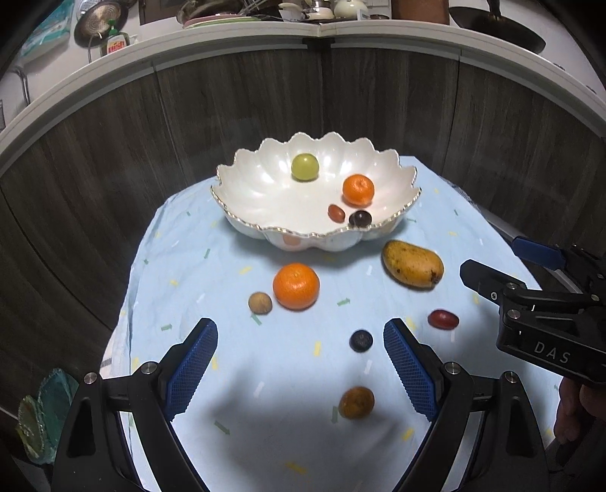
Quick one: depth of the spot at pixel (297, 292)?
about 211 millimetres
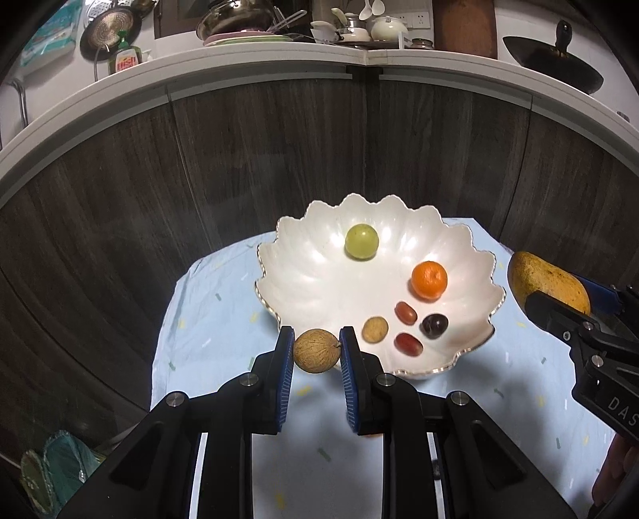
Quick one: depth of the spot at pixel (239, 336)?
about 263 millimetres
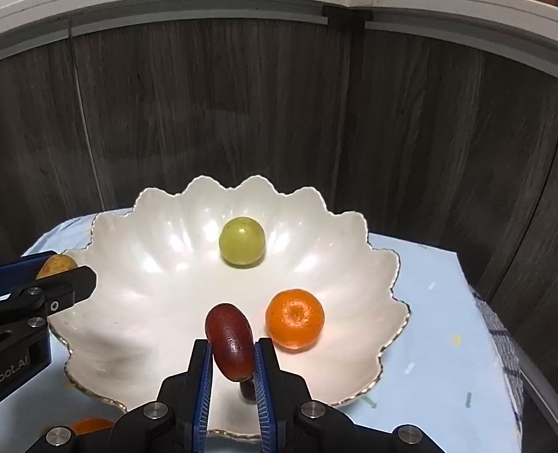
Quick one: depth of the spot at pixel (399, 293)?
about 314 millimetres
